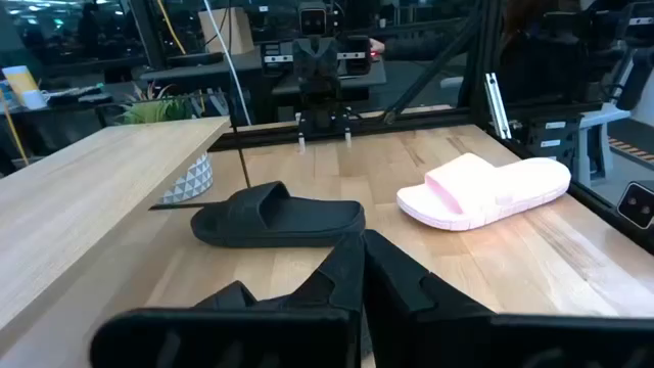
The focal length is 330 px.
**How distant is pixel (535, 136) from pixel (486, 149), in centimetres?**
Around 22.4 centimetres.

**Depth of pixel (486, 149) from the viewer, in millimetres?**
Around 643 millimetres.

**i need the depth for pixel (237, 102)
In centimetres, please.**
Around 107.6 centimetres.

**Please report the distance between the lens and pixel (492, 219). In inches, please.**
Around 16.8 inches.

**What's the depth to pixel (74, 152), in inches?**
Around 15.7 inches.

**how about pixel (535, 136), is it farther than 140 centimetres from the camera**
No.

